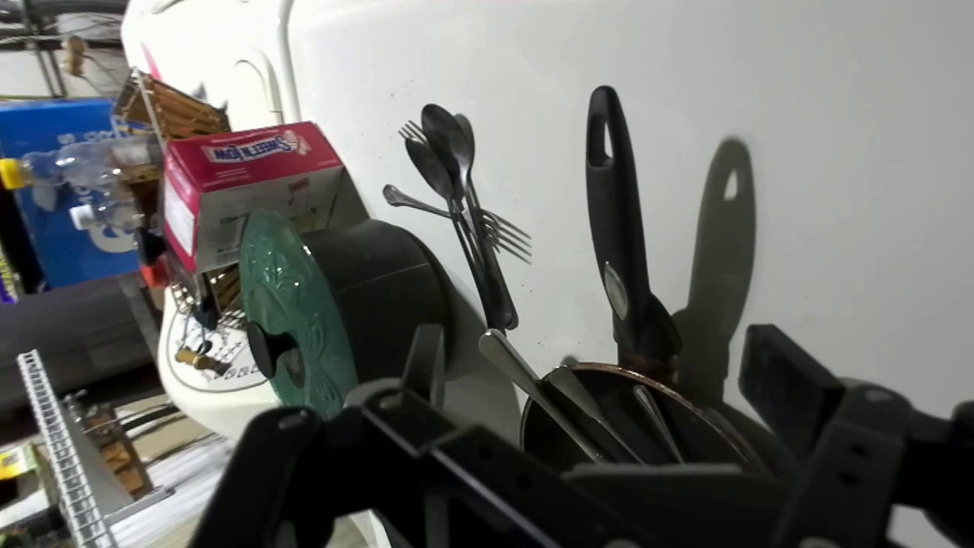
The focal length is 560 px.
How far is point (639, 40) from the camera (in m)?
0.310
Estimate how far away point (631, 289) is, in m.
0.296
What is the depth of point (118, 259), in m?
0.968
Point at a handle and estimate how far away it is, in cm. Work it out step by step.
Location: (647, 337)
Edges: (592, 234), (641, 222)
Span in pixels = √((641 - 592)² + (234 - 222)²) = 50 px
Real span ≈ 2.6 cm
Distance = focal length × real span / span in pixels = 560 × 2.6 / 50 = 29.1 cm
